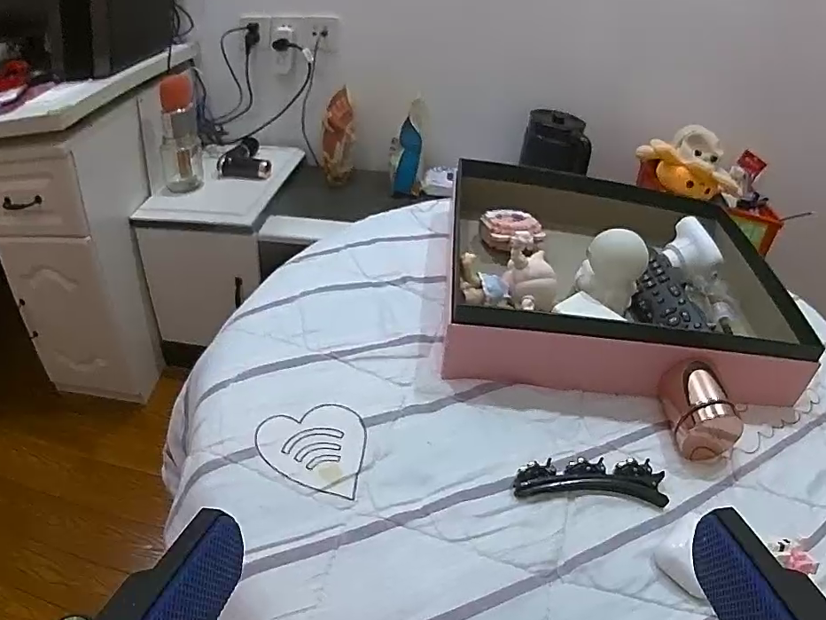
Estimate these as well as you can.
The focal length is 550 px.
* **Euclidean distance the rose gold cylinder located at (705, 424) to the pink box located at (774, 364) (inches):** 3.7
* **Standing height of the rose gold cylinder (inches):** 1.4
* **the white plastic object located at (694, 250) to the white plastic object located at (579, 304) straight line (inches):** 5.8
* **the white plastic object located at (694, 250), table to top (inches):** 2.2
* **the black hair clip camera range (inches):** 12.0
